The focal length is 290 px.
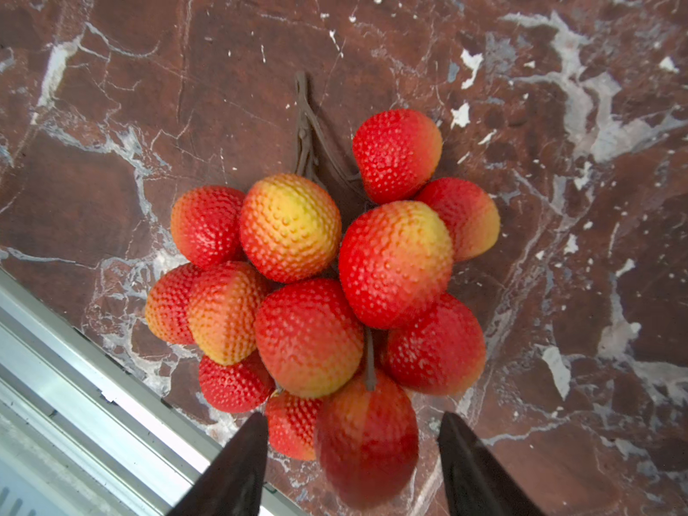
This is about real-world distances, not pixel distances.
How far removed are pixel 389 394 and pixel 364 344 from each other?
0.018m

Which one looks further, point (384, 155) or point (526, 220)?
point (526, 220)

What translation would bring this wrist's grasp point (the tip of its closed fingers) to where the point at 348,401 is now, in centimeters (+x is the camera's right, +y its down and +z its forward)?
(0.1, -0.4, 0.7)

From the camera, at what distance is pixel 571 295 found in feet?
0.482

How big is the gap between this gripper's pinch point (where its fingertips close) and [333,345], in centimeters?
2.4

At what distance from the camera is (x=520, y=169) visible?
0.145 m

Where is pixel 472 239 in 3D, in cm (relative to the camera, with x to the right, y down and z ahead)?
(5.3, -0.7, 11.9)

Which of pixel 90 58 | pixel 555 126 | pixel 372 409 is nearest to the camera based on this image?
pixel 372 409

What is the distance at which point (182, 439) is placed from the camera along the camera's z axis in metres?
0.179

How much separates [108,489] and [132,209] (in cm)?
16.5

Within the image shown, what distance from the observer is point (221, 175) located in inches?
6.40

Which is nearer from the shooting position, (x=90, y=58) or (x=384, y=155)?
(x=384, y=155)

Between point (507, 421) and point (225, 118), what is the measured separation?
21.7 centimetres

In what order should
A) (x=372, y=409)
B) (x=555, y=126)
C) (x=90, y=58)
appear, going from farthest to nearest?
(x=90, y=58), (x=555, y=126), (x=372, y=409)

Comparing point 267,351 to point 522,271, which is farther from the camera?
point 522,271

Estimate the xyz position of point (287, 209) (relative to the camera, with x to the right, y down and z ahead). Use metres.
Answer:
(-0.019, -0.015, 0.100)

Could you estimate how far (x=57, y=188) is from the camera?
175 mm

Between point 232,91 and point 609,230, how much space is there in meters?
0.205

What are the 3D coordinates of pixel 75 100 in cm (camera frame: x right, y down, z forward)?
(-15.2, -8.3, 16.9)

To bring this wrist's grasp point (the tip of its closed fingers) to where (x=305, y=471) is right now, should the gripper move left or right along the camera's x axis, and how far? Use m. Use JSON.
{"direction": "left", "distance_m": 0.023}

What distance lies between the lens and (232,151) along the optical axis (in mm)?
161

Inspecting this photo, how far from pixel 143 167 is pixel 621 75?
24.9cm

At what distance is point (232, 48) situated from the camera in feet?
0.513

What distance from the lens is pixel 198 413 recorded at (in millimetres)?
176

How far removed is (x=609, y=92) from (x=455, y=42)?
0.253 feet

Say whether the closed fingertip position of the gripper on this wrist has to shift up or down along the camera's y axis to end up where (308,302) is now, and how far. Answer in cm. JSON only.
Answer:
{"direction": "up", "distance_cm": 3.7}

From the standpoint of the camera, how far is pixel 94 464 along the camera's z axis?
185 mm
